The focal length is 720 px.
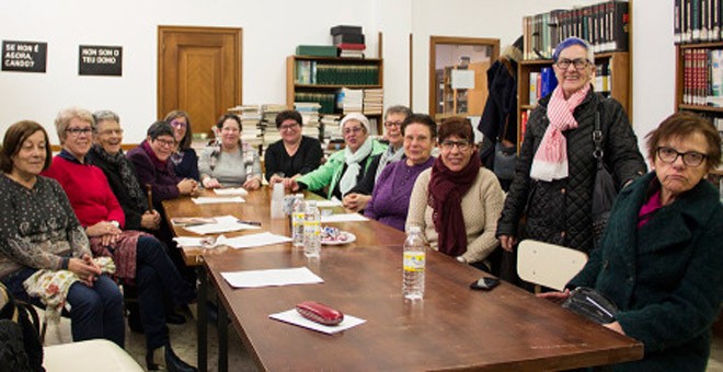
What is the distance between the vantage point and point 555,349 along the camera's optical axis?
174 cm

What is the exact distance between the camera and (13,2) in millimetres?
7141

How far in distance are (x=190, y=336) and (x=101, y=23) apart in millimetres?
4398

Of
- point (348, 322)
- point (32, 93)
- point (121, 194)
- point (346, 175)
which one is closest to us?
point (348, 322)

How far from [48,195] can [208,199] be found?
1540 millimetres

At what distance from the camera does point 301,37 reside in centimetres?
806

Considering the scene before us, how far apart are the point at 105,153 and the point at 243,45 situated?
156 inches

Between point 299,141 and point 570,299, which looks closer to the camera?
point 570,299

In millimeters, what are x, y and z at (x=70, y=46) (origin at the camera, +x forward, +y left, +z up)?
(7324, 2959, 1421)

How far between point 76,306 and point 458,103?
25.1 ft

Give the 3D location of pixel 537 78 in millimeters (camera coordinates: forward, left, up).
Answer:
(5609, -1370, 841)

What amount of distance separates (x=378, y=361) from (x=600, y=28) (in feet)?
13.3

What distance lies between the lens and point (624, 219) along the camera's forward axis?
90.4 inches

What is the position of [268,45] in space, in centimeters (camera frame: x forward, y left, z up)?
(796, 102, 156)

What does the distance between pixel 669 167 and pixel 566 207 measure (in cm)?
100

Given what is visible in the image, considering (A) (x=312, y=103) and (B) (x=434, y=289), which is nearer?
(B) (x=434, y=289)

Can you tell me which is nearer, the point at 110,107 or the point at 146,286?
the point at 146,286

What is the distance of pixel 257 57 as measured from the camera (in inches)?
313

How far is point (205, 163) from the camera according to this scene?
571 cm

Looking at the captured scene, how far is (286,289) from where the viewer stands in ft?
7.47

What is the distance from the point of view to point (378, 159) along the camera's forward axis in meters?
4.85

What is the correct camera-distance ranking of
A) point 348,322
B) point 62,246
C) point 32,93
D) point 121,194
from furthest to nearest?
point 32,93, point 121,194, point 62,246, point 348,322

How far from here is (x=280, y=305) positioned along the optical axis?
2.09 meters
